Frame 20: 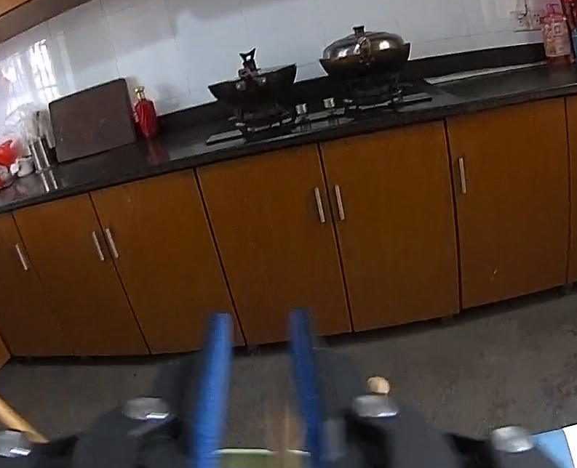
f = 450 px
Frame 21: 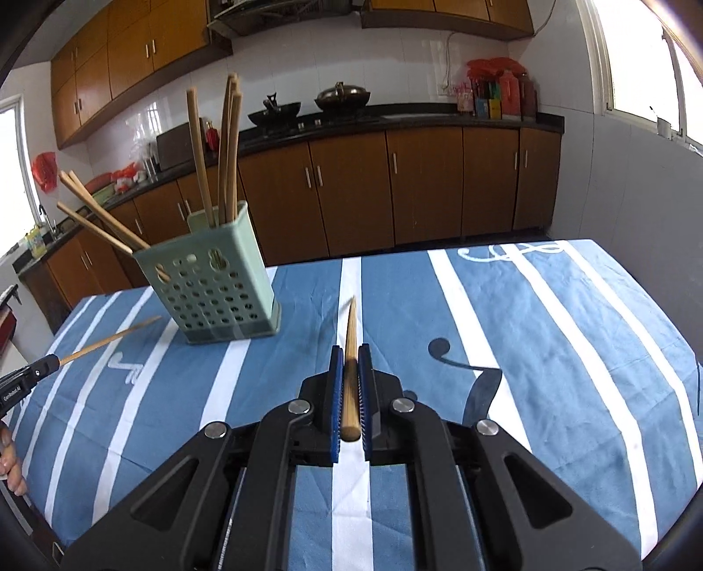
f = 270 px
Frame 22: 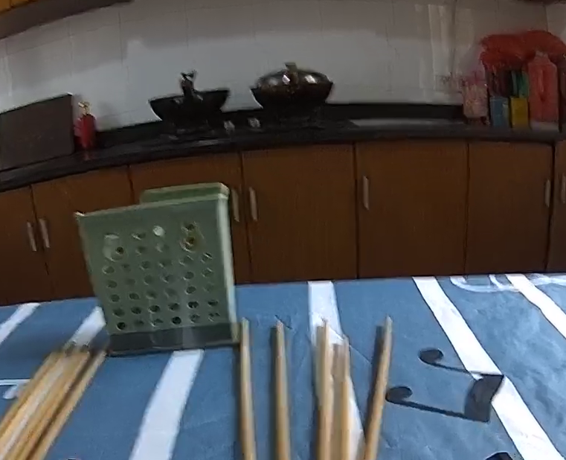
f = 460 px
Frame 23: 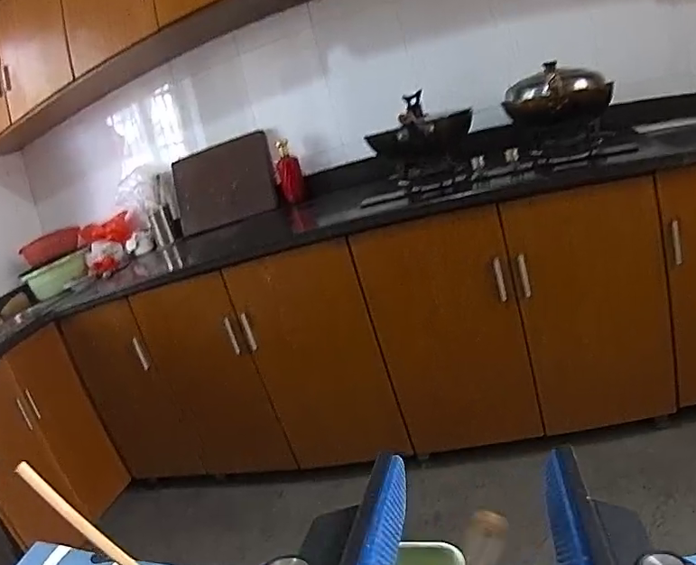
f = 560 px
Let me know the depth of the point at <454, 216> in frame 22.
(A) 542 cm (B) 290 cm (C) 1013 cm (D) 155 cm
D
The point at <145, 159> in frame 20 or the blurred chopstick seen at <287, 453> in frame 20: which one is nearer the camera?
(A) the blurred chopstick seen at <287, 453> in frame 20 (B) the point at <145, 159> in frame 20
A
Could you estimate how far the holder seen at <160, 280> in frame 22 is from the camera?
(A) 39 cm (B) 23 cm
A
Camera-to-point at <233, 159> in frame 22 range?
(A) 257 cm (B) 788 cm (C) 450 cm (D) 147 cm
D
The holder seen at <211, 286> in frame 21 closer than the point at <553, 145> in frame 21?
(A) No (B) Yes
B
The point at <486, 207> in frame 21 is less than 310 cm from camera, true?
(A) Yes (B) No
A
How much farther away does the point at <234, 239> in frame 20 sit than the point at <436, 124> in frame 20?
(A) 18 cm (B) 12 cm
A
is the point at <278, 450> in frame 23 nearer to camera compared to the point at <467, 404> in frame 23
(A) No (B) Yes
A
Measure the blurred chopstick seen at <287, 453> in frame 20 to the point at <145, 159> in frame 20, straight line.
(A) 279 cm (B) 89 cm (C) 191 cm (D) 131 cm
D
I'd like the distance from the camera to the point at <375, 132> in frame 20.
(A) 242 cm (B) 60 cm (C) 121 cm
C
